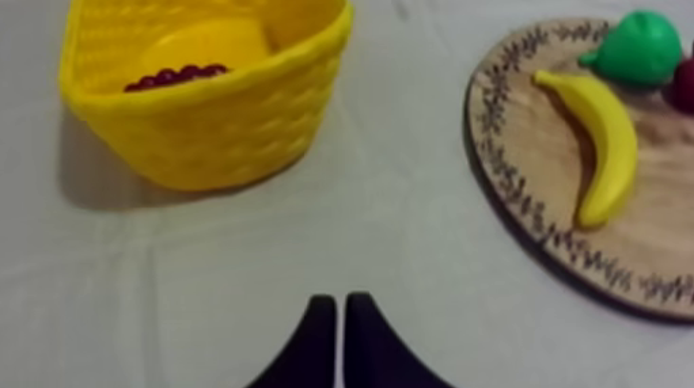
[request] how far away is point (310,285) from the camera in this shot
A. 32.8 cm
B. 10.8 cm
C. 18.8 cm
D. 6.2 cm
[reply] A
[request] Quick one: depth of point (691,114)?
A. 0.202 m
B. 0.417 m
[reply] B
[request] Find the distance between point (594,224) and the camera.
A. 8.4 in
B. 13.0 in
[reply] B
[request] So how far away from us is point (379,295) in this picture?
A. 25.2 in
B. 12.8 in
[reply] B
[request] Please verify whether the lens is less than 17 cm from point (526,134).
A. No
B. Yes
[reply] A
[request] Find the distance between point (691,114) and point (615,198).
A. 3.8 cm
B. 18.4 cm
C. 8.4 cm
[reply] B
